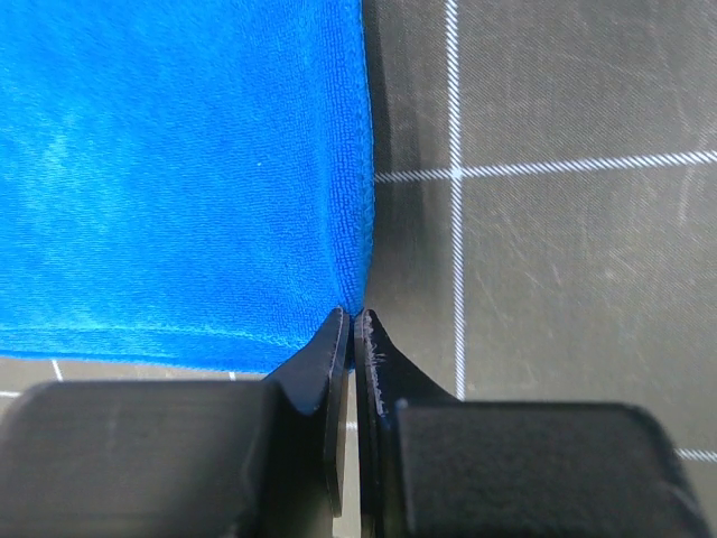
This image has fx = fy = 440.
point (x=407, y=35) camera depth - 14.1 cm.
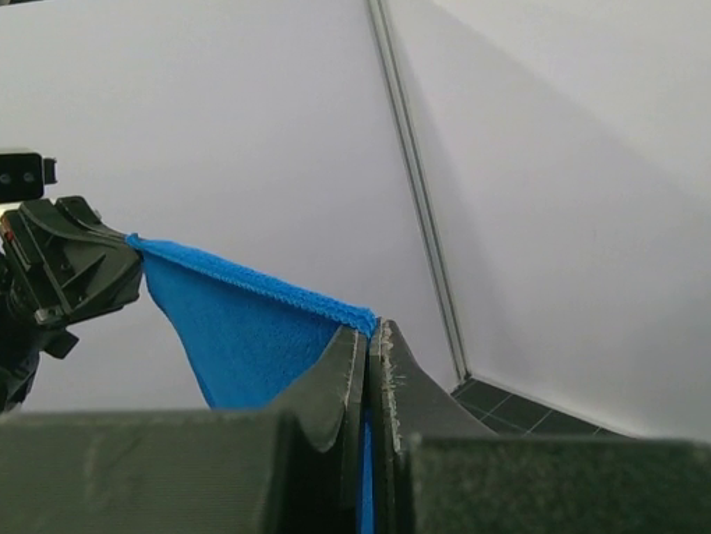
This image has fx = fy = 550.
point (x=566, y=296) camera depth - 97.8 cm.
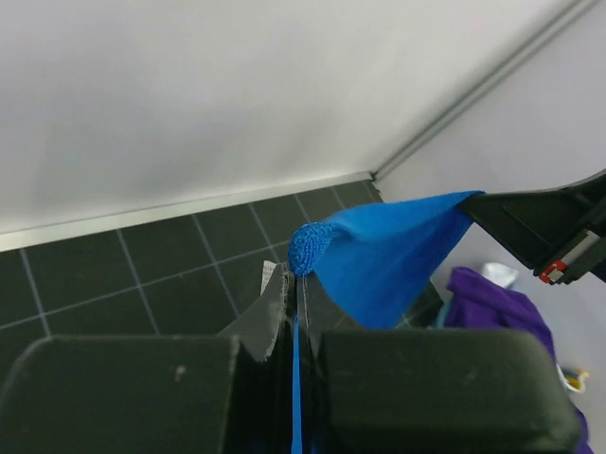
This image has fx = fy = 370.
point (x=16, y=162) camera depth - 33.6 cm.
